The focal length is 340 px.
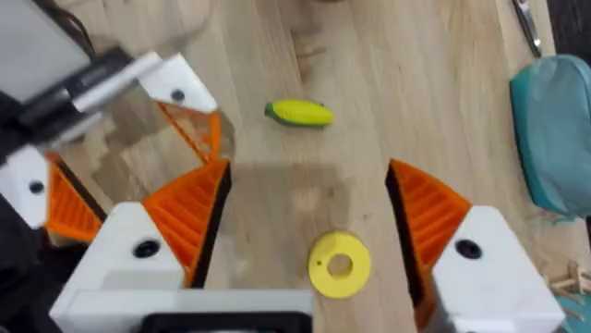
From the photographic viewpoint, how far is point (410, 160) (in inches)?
19.72

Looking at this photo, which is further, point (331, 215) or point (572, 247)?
point (572, 247)

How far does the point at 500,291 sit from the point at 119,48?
0.283m

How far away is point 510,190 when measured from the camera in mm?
531

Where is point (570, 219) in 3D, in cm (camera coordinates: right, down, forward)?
(40.7, 8.8, 50.7)

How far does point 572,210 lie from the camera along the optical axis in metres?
0.497

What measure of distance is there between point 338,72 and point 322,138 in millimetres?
97

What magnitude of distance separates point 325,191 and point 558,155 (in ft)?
1.102

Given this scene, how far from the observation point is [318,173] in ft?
1.570

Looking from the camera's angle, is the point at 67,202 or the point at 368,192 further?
the point at 368,192

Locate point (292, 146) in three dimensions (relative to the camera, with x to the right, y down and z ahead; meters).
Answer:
(-0.010, -0.020, 0.472)

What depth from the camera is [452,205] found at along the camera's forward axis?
0.491 ft

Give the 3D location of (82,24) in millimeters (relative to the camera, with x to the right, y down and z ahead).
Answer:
(-274, -173, 425)

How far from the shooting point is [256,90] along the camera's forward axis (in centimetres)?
46.4

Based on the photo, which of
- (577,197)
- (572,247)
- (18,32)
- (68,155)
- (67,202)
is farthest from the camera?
(572,247)

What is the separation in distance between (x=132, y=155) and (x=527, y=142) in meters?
0.564

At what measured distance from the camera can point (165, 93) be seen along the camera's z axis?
0.272 metres

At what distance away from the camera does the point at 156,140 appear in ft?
1.450

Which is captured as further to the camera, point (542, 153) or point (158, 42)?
point (542, 153)

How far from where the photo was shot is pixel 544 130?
488 millimetres

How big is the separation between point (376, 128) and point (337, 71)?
9.9 centimetres

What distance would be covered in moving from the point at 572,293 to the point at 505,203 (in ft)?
0.590

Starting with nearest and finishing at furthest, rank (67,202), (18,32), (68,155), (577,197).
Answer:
(18,32)
(67,202)
(68,155)
(577,197)
